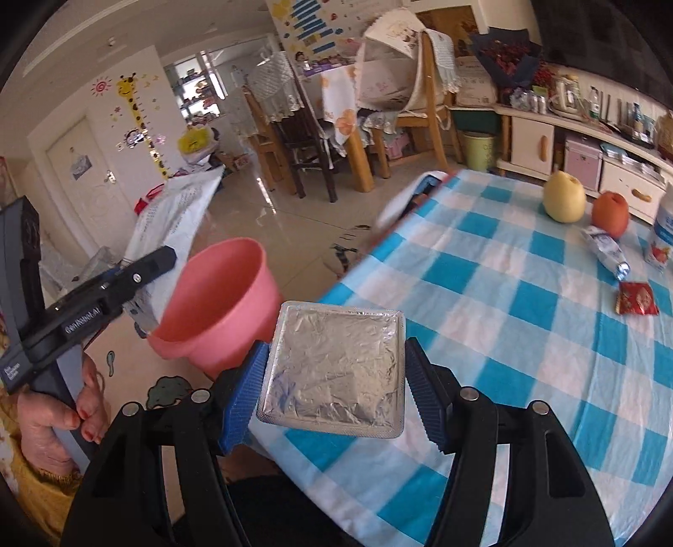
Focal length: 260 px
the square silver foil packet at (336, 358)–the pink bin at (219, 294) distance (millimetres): 404
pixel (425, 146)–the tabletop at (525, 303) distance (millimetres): 1903
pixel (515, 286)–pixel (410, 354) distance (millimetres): 225
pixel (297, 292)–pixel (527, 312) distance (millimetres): 920
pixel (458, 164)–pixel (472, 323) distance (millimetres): 1640
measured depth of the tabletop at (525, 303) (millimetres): 229
